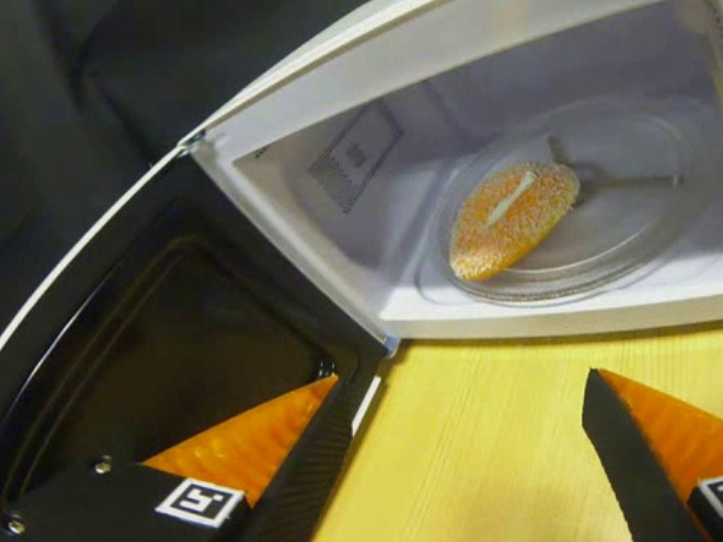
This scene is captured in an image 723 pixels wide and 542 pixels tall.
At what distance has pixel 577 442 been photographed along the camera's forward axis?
0.226m

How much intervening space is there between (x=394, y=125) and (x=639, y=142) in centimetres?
22.3

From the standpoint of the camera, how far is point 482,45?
140 mm

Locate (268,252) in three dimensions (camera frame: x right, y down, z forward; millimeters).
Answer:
(-59, -12, 289)

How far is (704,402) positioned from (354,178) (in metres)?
0.297

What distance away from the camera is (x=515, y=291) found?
279 mm

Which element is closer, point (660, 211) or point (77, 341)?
point (77, 341)

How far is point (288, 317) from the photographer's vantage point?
298 mm

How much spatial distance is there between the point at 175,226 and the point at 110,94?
0.726 meters

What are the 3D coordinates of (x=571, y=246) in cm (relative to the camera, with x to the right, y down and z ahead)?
(13.2, -1.5, 27.2)

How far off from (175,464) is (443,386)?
0.241 metres

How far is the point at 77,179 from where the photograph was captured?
2.664ft

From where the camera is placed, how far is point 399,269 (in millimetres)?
354

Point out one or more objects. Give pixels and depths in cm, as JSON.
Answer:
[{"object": "turntable", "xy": [603, 218], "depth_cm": 26.8}, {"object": "door", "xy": [140, 356], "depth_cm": 22.6}, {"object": "food", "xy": [514, 218], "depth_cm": 29.9}]

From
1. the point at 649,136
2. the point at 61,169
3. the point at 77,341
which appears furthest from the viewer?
the point at 61,169

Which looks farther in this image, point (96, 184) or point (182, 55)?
point (96, 184)

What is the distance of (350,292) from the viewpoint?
32.2cm

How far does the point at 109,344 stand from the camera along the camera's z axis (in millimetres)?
211
